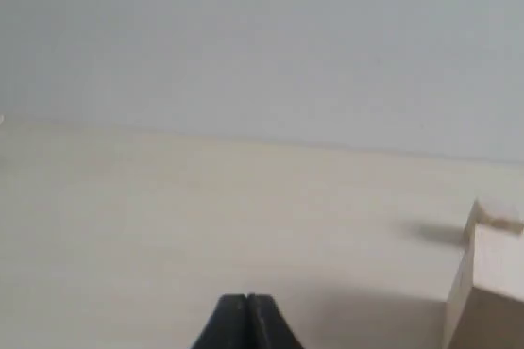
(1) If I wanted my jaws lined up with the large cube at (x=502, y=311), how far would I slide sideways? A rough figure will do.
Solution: 17 cm right
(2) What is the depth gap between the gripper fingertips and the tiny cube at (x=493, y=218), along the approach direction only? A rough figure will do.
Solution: 34 cm
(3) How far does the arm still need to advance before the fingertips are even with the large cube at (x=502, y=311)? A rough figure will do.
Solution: 17 cm
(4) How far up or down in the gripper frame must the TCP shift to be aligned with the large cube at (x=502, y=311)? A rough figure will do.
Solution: 11 cm down
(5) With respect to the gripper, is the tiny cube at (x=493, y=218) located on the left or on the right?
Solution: right
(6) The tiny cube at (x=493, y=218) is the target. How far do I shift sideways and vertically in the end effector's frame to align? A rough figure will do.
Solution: 25 cm right and 11 cm down
